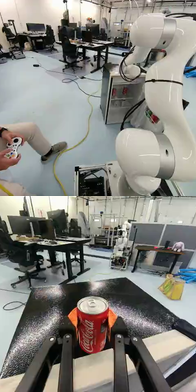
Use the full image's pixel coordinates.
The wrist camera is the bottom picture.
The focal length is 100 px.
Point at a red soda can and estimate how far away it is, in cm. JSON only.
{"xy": [93, 335], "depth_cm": 18.1}
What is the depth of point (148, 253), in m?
2.898
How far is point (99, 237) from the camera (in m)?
5.463
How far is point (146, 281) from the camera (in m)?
2.391
